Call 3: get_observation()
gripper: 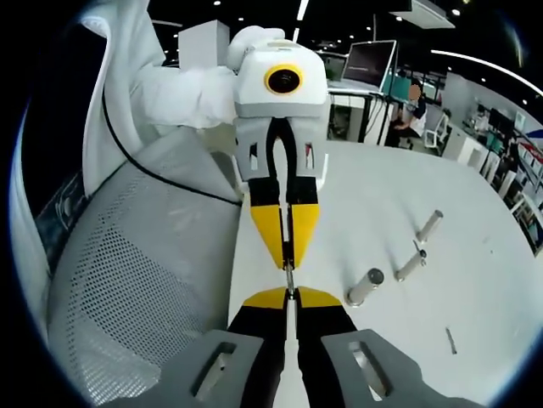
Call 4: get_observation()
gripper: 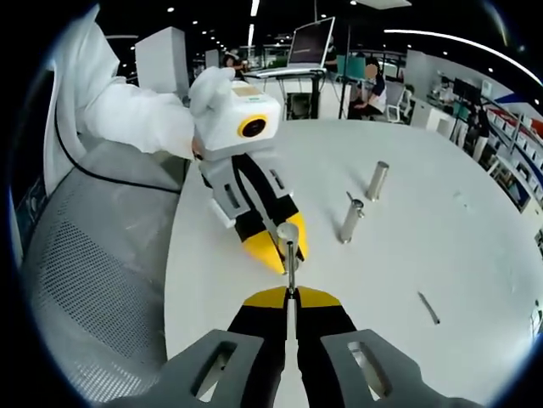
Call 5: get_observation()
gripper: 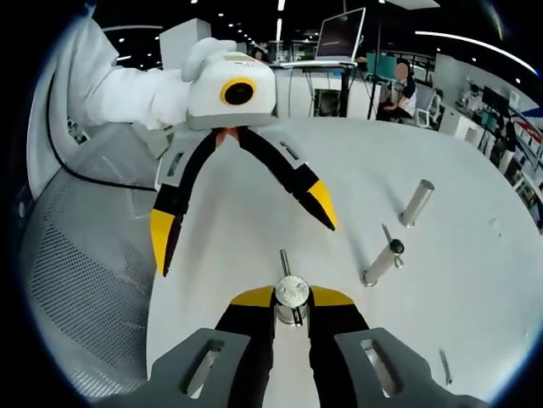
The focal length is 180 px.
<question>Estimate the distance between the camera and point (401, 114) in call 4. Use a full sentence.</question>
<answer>Looking through the camera, point (401, 114) in call 4 is about 2382 millimetres away.</answer>
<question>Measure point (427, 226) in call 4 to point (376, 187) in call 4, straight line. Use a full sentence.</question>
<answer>As the crow flies, point (427, 226) in call 4 to point (376, 187) in call 4 is 115 millimetres.</answer>
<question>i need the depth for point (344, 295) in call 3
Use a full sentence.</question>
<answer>The z-distance from the camera to point (344, 295) in call 3 is 196 millimetres.</answer>
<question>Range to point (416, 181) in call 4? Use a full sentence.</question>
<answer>Measured from the camera, point (416, 181) in call 4 is 310 millimetres away.</answer>
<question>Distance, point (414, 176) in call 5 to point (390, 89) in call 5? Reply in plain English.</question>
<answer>Straight-line distance, point (414, 176) in call 5 to point (390, 89) in call 5: 2156 millimetres.</answer>
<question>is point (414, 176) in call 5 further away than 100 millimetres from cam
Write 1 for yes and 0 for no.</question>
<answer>1</answer>
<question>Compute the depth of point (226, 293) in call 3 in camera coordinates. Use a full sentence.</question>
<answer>Measured from the camera, point (226, 293) in call 3 is 248 millimetres away.</answer>
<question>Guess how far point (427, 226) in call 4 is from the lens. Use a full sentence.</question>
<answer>From where the picture was taken, point (427, 226) in call 4 is about 224 millimetres away.</answer>
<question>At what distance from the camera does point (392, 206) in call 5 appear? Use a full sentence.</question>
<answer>Looking through the camera, point (392, 206) in call 5 is about 219 millimetres away.</answer>
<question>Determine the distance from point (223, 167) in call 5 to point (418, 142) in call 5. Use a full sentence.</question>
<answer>The direct distance between point (223, 167) in call 5 and point (418, 142) in call 5 works out to 510 millimetres.</answer>
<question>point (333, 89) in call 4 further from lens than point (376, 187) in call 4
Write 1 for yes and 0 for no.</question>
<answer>1</answer>
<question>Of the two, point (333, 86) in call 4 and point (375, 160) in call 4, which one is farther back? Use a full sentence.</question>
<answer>Seen from the camera, of point (333, 86) in call 4 and point (375, 160) in call 4 the further one is point (333, 86) in call 4.</answer>
